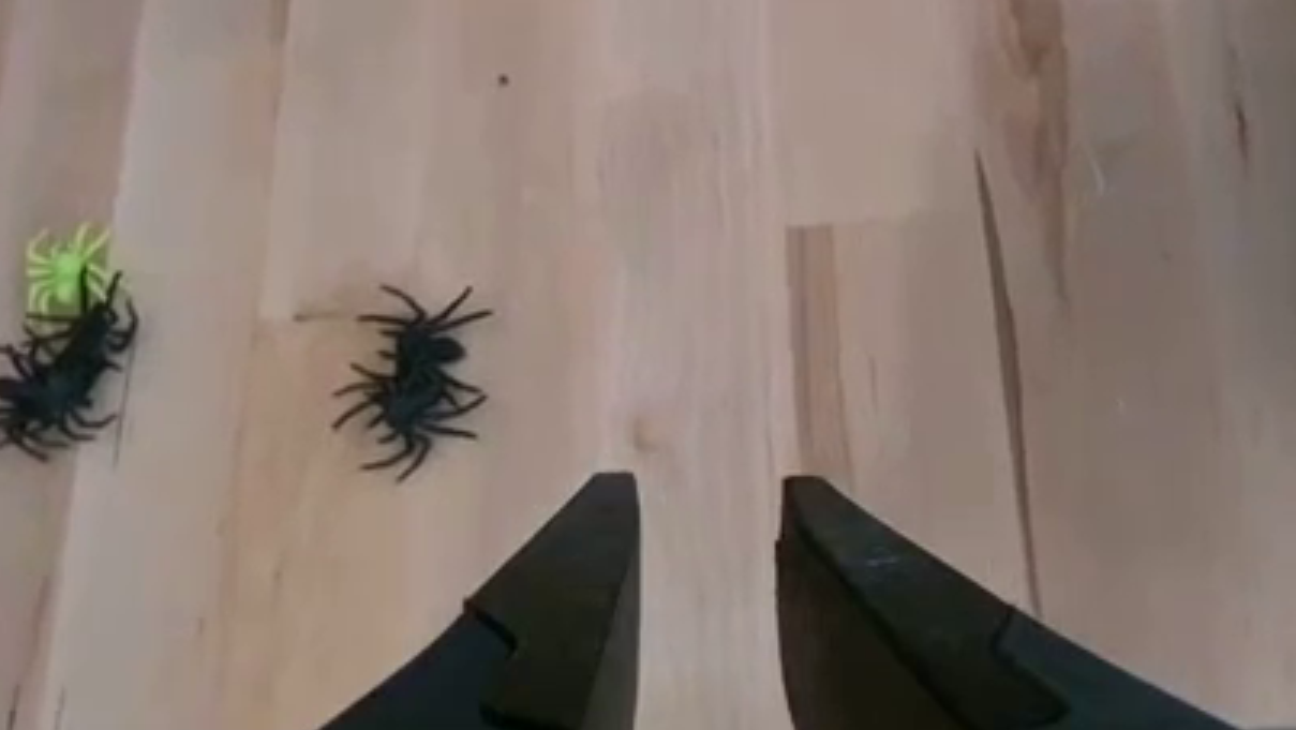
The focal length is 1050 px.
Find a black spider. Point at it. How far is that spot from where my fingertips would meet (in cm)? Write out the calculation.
Where the fingertips would meet: at (729, 533), depth: about 10.9 cm
Black spider: at (410, 393), depth: about 24.3 cm
Forward = object depth - fingertip depth = 24.3 - 10.9 = 13.4 cm
Right of the fingertips: about -6.1 cm
Down from the fingertips: about -0.9 cm
Total distance = sqrt(forward^2 + right^2 + down^2) = sqrt(13.4^2 + (-6.1)^2 + (-0.9)^2) = 14.8 cm
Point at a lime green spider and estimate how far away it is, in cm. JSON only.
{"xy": [65, 265], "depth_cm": 27.1}
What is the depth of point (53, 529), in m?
0.253
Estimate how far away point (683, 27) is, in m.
0.259
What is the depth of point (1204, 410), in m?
0.209
